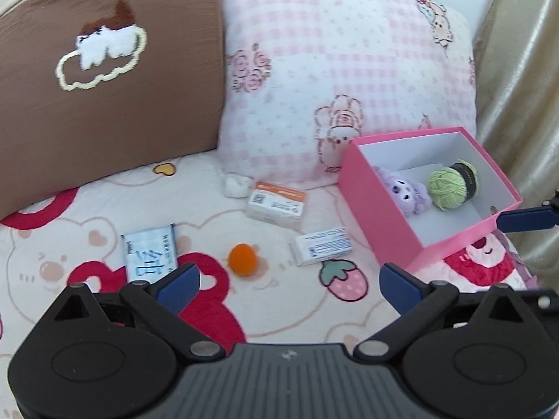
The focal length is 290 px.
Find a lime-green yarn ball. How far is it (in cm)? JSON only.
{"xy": [448, 188], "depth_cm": 45.7}
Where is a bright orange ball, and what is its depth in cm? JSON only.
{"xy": [243, 259], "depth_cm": 36.7}
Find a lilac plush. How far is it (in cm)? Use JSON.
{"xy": [408, 194], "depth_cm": 46.2}
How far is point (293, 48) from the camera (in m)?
0.41
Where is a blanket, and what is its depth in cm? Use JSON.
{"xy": [285, 307], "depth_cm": 36.3}
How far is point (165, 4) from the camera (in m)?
0.31
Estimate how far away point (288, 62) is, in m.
0.41
